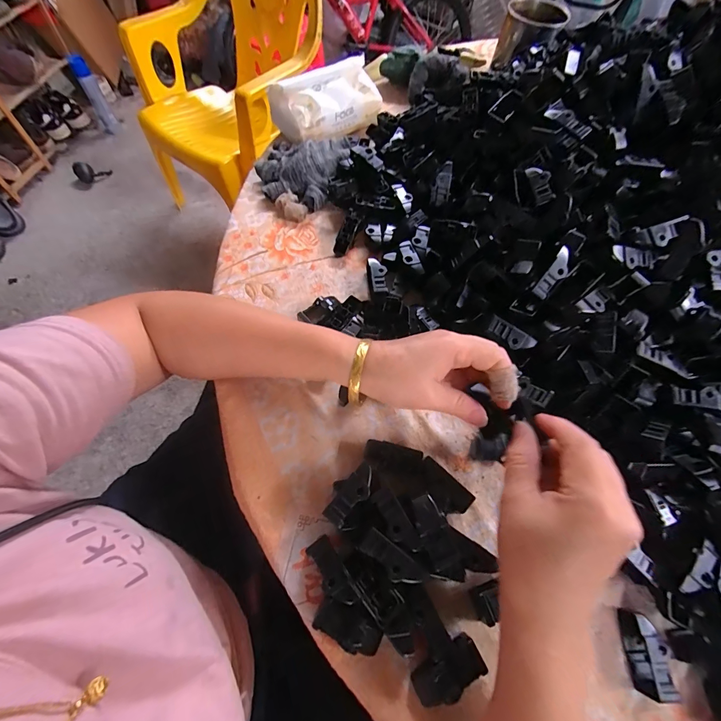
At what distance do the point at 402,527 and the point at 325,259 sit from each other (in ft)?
0.96

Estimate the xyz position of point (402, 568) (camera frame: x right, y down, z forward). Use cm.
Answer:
(2.9, 14.2, 23.0)

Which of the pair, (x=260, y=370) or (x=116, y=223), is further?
(x=116, y=223)

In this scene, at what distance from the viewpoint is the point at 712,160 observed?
0.31 m

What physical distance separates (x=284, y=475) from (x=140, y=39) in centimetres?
137.5

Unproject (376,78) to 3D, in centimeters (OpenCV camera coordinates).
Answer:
(2.7, -46.4, 55.6)

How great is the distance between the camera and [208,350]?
0.29m

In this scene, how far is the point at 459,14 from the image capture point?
5.405 feet

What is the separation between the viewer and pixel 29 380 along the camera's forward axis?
204 mm

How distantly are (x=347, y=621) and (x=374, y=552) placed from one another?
5.4 cm

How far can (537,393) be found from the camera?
287 mm

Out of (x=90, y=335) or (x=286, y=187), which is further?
(x=286, y=187)

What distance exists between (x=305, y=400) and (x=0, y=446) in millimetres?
198

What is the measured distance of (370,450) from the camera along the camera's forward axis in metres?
0.29

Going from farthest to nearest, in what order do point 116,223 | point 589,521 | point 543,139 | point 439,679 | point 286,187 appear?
point 116,223 > point 286,187 > point 543,139 > point 439,679 > point 589,521

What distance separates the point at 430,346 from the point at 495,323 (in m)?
0.09

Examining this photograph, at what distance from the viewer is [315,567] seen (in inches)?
10.45

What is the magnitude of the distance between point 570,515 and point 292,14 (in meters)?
1.47

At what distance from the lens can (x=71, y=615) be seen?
0.596 ft

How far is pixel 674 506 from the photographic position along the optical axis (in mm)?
264

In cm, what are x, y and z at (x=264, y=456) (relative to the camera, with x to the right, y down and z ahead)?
(-8.5, 8.4, 29.8)

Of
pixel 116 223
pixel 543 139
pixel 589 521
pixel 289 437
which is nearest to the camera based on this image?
pixel 589 521
